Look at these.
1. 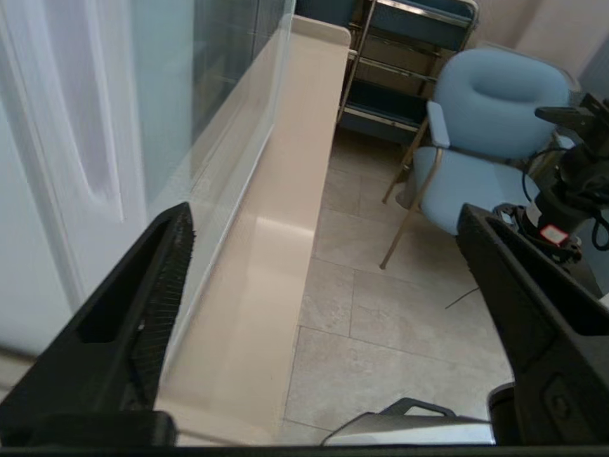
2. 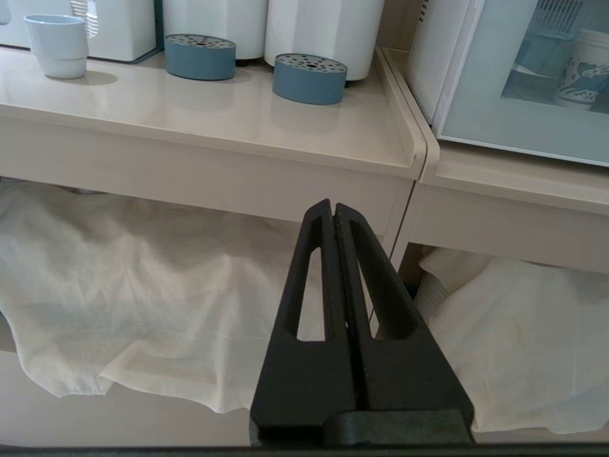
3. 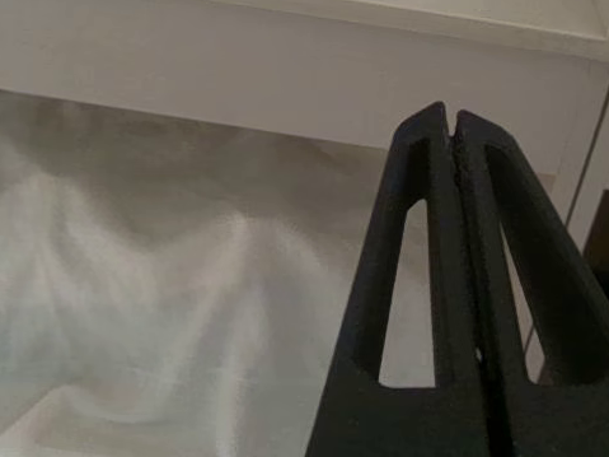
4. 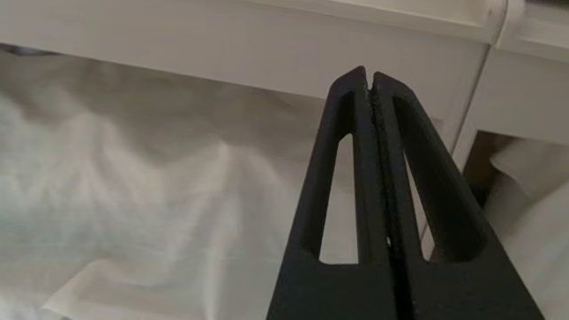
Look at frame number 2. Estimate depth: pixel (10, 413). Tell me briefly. The camera is separated from pixel (10, 413) by 2.9ft.
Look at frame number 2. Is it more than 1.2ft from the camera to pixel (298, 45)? yes
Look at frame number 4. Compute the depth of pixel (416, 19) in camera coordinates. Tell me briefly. Pixel (416, 19) has a depth from the camera of 1.6ft.
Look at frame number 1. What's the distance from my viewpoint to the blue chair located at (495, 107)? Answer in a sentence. Along the camera's viewing axis, the blue chair located at (495, 107) is 5.4ft out.
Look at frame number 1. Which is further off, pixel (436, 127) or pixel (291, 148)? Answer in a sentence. When pixel (436, 127) and pixel (291, 148) are compared by camera distance, the farther is pixel (436, 127).
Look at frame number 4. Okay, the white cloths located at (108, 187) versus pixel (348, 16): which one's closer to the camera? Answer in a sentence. Out of the white cloths located at (108, 187) and pixel (348, 16), closest to the camera is pixel (348, 16).
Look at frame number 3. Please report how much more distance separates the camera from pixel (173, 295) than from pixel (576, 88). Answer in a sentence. Relative to the camera, pixel (173, 295) is deeper than pixel (576, 88) by 0.9ft.
